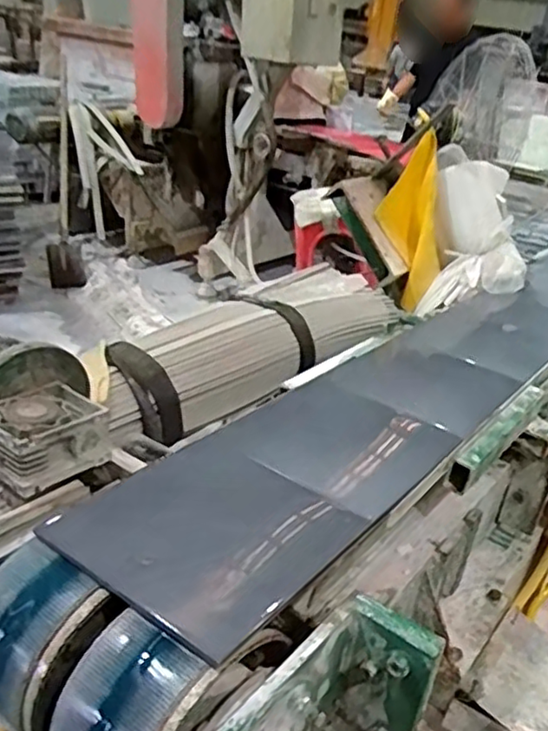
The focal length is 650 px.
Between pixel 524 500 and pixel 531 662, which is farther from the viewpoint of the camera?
pixel 524 500

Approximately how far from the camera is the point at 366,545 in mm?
831

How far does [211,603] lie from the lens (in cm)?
72.2

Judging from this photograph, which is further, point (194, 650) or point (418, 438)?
point (418, 438)

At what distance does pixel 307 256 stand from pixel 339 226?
18.3 centimetres

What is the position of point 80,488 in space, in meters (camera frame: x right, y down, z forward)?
(-0.274, 0.180, 0.933)

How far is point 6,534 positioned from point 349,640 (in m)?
0.46

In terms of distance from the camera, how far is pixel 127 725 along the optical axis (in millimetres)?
630

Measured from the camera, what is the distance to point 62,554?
2.534 ft

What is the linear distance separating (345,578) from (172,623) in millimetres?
368

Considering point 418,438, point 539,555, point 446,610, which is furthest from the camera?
point 539,555

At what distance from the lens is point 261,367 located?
1466 mm

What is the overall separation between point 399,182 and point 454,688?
133.0 centimetres

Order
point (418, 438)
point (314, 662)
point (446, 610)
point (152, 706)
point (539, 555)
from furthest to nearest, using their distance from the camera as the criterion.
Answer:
point (539, 555) → point (446, 610) → point (418, 438) → point (314, 662) → point (152, 706)

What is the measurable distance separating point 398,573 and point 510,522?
0.53 meters

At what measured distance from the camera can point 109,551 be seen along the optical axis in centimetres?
77.6

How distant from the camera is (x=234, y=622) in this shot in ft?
2.29

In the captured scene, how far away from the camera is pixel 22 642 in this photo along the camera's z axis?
28.15 inches

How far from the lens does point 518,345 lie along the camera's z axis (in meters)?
1.88

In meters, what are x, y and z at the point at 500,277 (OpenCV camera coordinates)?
(0.643, -0.240, 1.836)

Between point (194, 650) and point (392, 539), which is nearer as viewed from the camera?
point (194, 650)

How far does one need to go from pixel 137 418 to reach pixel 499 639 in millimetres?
828

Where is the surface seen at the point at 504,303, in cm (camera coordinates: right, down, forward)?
(67.8, -17.6, 189.7)
